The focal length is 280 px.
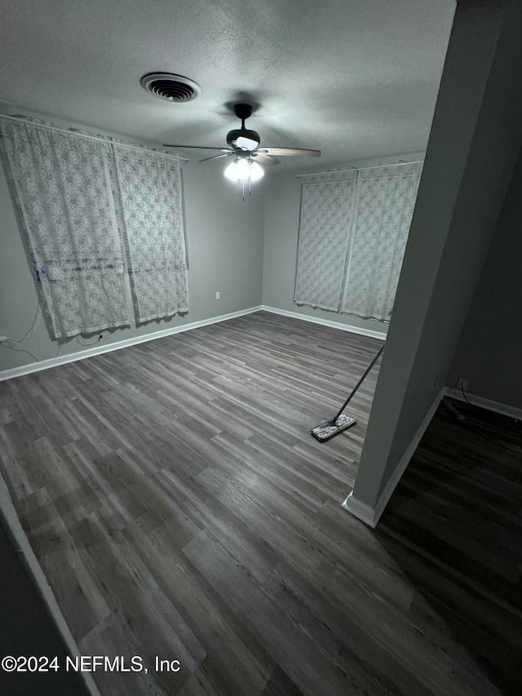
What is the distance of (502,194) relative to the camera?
6.70 ft

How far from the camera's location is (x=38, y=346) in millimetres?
2891

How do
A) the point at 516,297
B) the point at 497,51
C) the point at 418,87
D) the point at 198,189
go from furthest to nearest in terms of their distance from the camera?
the point at 198,189 > the point at 516,297 > the point at 418,87 > the point at 497,51

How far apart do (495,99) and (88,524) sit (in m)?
2.53

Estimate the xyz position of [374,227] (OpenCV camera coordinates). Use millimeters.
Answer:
(1563, -1658, 3867)

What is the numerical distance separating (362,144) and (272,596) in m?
3.95

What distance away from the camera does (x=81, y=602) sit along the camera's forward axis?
114cm

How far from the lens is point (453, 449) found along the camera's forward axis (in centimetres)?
204

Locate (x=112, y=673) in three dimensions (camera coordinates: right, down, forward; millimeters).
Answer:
(-504, 1107, 958)

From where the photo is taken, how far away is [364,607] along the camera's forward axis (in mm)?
1146

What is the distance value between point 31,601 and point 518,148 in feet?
10.4

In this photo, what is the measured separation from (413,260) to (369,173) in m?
3.41

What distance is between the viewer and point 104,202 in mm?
3000

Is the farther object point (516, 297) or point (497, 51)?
point (516, 297)

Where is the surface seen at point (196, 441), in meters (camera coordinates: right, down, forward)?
(-0.46, 0.67, 2.04)

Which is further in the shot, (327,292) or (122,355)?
(327,292)

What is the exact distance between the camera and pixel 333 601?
116cm

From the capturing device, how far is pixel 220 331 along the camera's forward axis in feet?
14.1

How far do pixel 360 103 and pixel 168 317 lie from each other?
123 inches

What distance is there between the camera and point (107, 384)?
8.91ft

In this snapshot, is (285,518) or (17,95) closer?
(285,518)

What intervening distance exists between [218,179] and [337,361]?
308cm

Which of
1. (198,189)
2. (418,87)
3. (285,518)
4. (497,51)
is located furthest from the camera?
(198,189)
